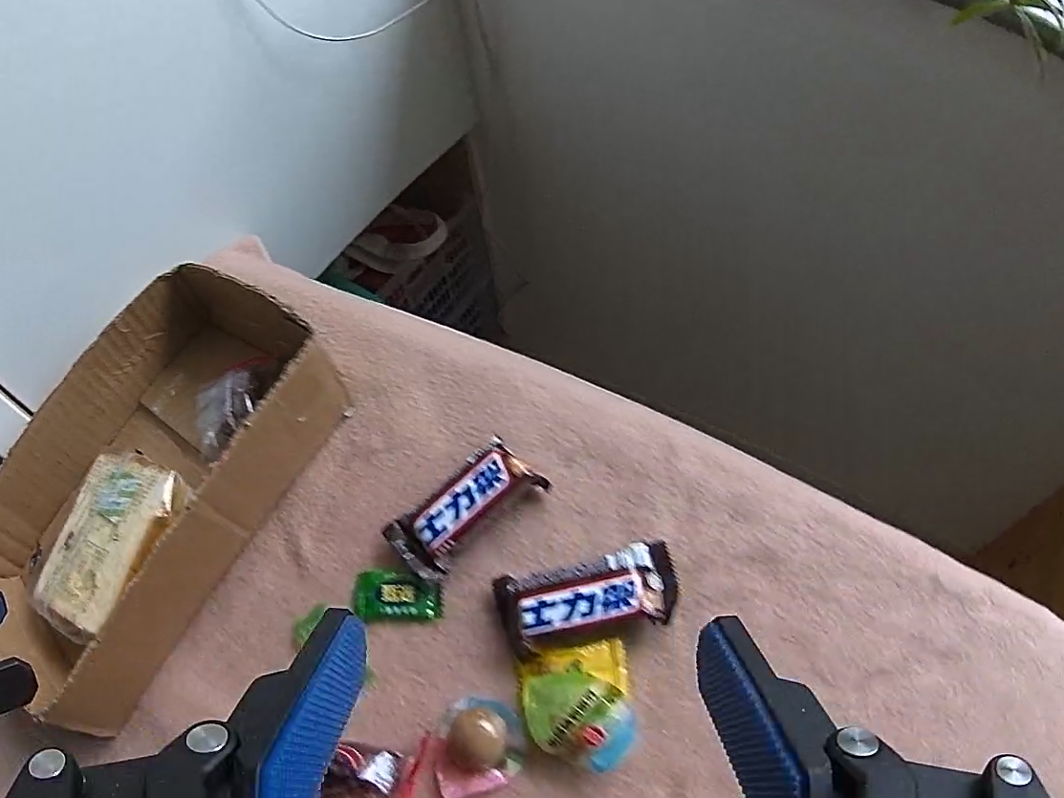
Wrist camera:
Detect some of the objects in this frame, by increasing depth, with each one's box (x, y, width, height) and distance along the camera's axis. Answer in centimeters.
round brown candy: [446, 707, 62, 64]; 22.9 cm
chocolate bar: [492, 541, 186, 117]; 24.7 cm
chocolate bar: [383, 437, 167, 144]; 27.0 cm
green wrapped candy: [352, 570, 91, 53]; 27.2 cm
packaged bread: [31, 453, 155, 193]; 27.5 cm

